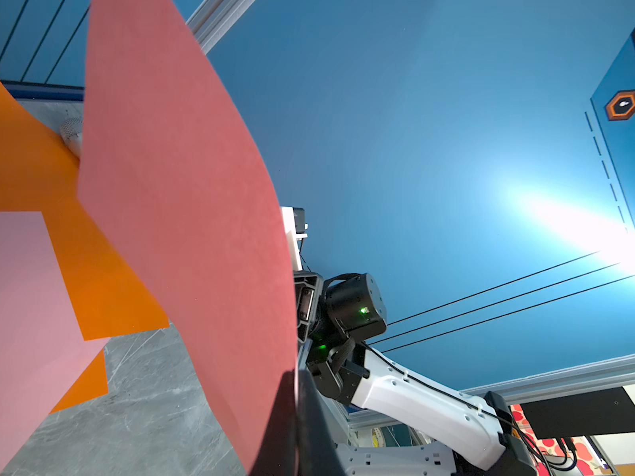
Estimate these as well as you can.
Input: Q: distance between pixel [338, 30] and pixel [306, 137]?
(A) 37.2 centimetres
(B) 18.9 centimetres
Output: B
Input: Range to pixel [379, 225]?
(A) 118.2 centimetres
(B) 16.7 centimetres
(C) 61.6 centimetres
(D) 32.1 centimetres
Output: C
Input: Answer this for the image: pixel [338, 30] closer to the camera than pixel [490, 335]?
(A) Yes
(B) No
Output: A
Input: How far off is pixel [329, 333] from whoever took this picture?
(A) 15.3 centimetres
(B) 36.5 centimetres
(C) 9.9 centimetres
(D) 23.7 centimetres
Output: B
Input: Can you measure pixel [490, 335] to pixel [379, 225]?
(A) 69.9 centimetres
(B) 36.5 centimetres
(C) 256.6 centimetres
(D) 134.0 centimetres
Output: B
